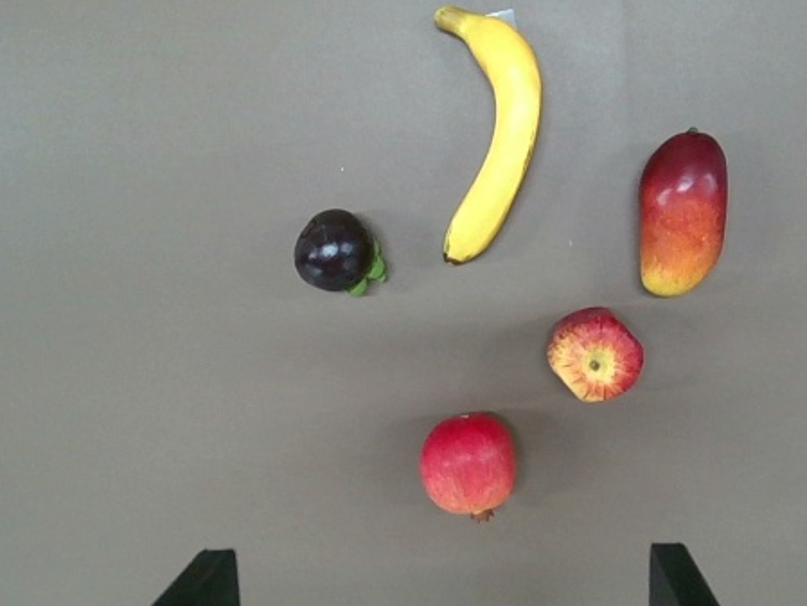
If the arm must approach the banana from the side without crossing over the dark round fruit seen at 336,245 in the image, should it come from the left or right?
Right.
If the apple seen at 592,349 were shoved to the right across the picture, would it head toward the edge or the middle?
The edge.
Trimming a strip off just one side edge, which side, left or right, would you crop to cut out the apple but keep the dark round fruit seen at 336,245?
Right.
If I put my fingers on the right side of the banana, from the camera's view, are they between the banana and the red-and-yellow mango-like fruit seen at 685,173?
Yes.
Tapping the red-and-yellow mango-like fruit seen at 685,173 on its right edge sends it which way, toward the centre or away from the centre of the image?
Toward the centre.
